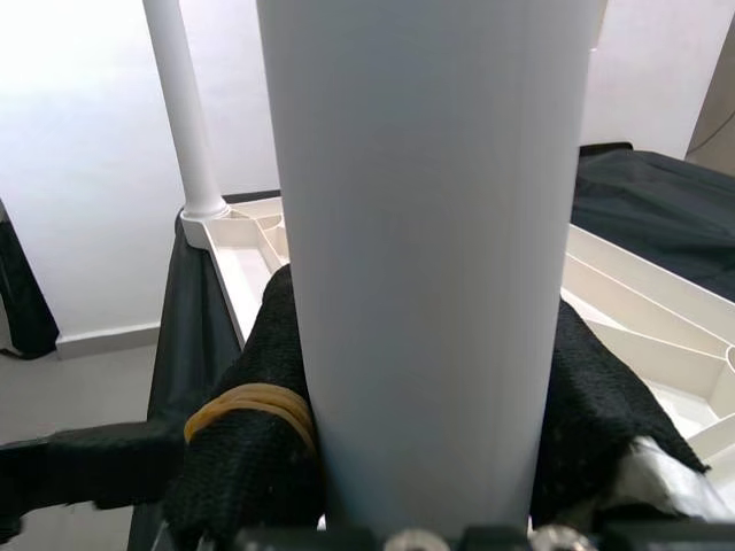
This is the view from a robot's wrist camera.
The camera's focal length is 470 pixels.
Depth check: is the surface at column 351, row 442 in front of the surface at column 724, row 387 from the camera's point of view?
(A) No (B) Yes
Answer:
B
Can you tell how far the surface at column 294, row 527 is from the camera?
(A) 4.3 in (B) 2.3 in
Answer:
B
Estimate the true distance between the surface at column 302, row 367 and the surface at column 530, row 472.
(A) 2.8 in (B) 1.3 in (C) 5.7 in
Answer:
B
